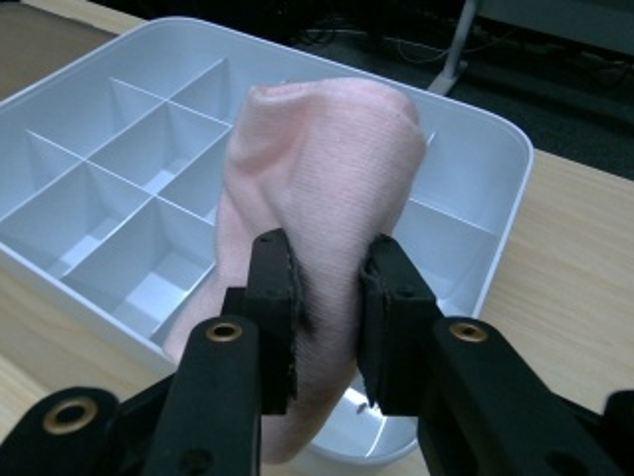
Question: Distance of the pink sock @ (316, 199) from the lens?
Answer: ~3.6 in

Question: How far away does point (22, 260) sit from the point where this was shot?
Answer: ~7.5 in

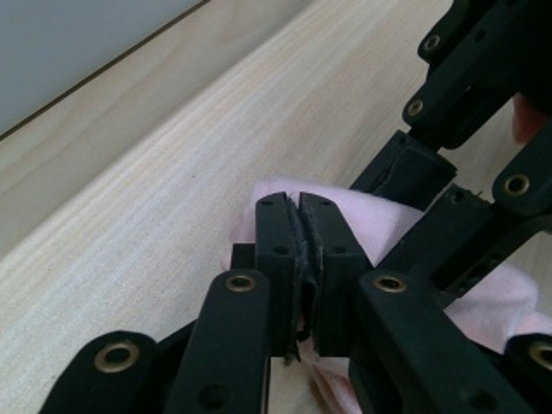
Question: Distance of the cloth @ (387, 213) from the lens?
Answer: ~4.2 in

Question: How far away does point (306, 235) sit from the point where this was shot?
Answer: ~3.4 in

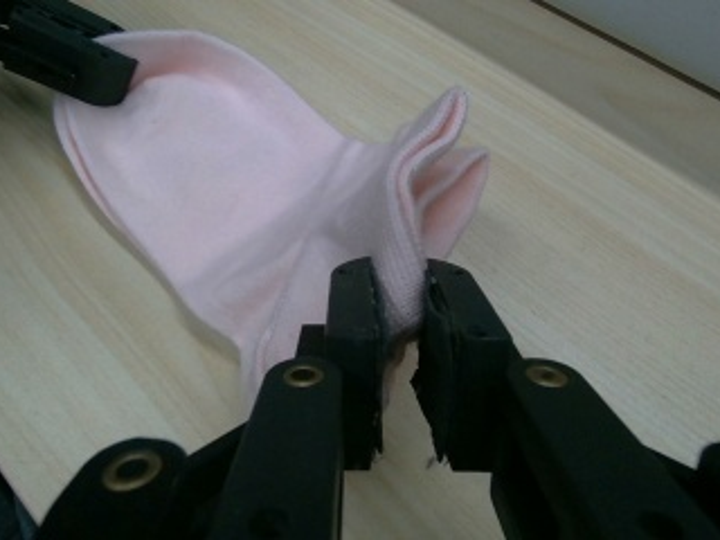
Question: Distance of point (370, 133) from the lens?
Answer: ~7.5 in

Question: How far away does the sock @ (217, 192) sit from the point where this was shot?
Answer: ~6.9 in

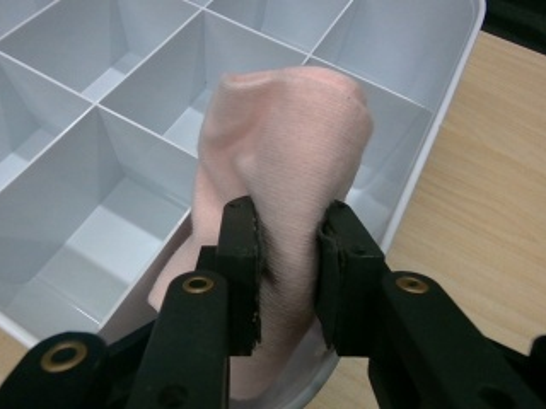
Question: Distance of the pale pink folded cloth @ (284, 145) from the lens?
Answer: ~3.5 in

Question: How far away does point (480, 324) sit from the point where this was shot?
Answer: ~7.3 in

